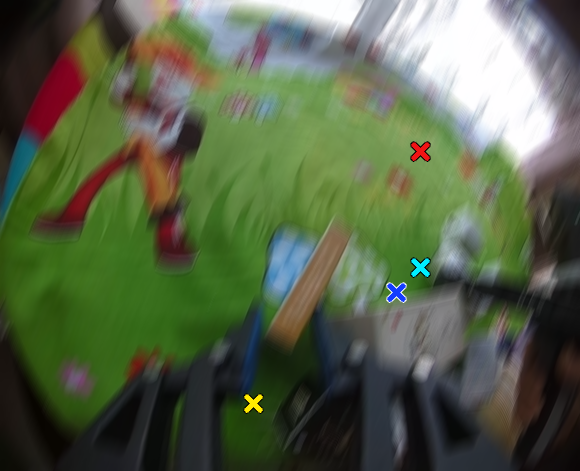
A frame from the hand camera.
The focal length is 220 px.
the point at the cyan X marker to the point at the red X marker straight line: 212 mm
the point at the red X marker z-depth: 283 mm
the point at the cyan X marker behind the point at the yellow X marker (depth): 77 mm
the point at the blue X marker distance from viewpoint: 172 mm
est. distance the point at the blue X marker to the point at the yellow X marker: 141 mm
